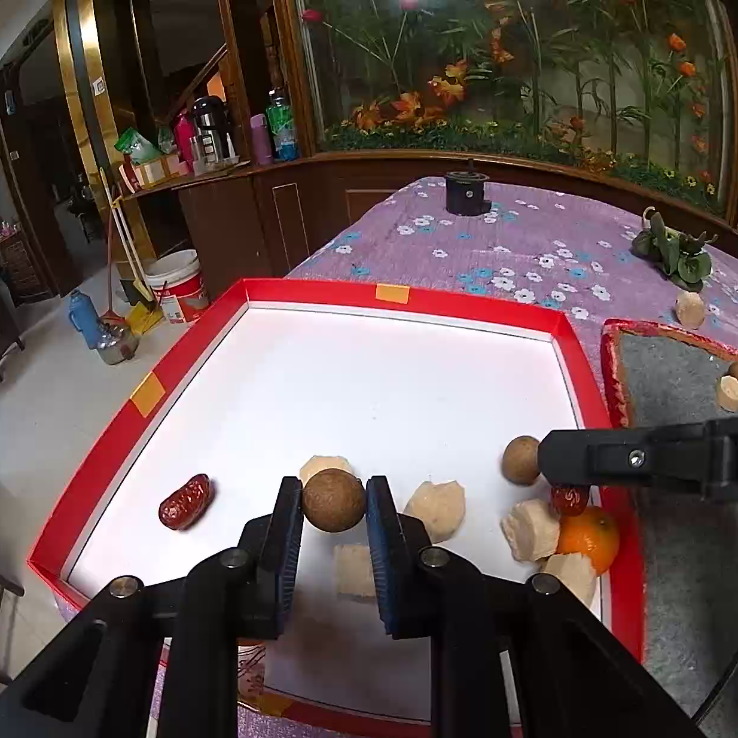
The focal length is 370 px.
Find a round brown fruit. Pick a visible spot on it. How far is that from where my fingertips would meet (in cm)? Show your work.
Where the fingertips would meet: pixel (332, 488), depth ≈ 13.1 cm
Round brown fruit: pixel (335, 500), depth ≈ 11.0 cm
Forward = object depth − fingertip depth = 11.0 − 13.1 = -2.1 cm
Right of the fingertips ≈ 0.1 cm
Down from the fingertips ≈ -0.2 cm
Straight-line distance = √(forward² + right² + down²) = √((-2.1)² + 0.1² + (-0.2)²) = 2.1 cm
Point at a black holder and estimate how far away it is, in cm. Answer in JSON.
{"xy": [465, 192], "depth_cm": 45.6}
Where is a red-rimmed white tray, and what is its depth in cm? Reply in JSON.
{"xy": [399, 296], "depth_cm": 26.7}
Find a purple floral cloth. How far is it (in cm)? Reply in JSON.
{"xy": [501, 240], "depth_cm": 40.3}
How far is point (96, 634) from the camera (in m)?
0.050
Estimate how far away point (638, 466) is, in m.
0.078
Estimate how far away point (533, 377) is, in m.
0.216
